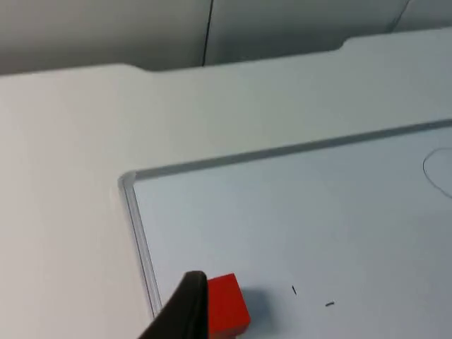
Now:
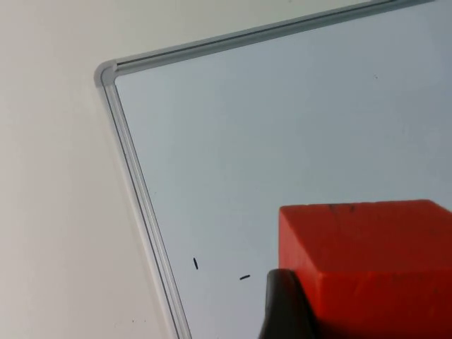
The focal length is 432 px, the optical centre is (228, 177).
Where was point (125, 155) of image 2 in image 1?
[136, 240]
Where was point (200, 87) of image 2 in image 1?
[199, 192]
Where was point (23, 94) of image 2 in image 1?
[60, 193]
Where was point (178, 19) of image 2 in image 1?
[184, 144]
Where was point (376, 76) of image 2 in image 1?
[337, 189]
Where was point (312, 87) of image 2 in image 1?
[288, 195]
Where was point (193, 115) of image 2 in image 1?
[193, 212]
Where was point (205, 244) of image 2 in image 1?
hidden
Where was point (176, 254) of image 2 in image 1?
hidden
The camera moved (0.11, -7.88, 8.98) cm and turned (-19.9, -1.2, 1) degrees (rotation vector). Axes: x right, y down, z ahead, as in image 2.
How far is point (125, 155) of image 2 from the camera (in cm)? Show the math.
In image 1: (136, 240)
Lens distortion: small
Corrected for the turn = (136, 240) rotated by (19.9, 1.2, -1) degrees = (144, 90)
Shift in y = 90 - 155 = -65 px
Pixels from centre = 90 - 177 = -87 px
Depth = (focal length * move down - pixels from centre * move ahead) / shift = (432 * (-7.88) - (-87) * 8.98) / (-65) = (-3404.16 - (-781.26)) / (-65) = -2622.9 / (-65) = 40.4 cm
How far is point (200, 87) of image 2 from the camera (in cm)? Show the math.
In image 1: (199, 192)
Lens distortion: small
Corrected for the turn = (199, 192) rotated by (19.9, 1.2, -1) degrees = (206, 38)
Shift in y = 38 - 87 = -49 px
Pixels from centre = 38 - 177 = -139 px
Depth = (focal length * move down - pixels from centre * move ahead) / shift = (432 * (-7.88) - (-139) * 8.98) / (-49) = (-3404.16 - (-1248.22)) / (-49) = -2155.94 / (-49) = 44.0 cm
